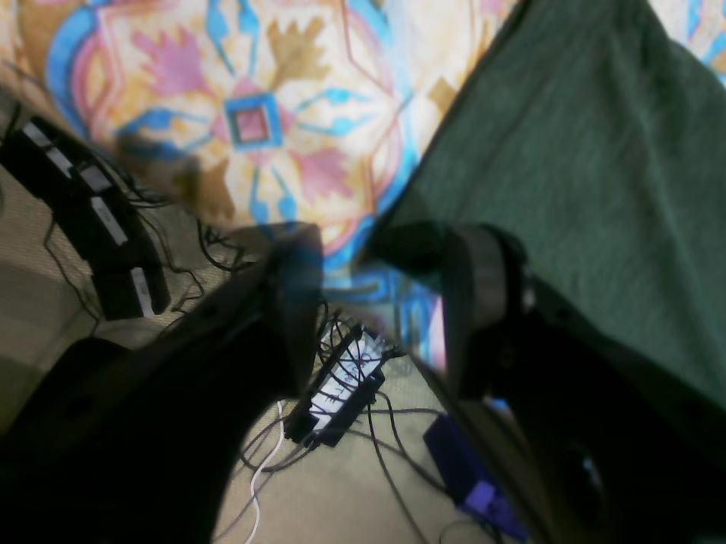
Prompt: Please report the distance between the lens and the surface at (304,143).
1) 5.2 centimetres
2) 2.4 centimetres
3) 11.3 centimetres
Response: 3)

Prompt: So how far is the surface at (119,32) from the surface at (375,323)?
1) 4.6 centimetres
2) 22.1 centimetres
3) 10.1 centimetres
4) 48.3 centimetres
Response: 3)

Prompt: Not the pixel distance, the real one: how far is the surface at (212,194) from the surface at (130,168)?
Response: 2.2 centimetres

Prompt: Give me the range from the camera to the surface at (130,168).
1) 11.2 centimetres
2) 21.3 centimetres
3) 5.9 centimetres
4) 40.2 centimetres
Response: 1)

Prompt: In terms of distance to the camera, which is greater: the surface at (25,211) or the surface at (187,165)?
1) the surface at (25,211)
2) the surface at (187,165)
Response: 1)

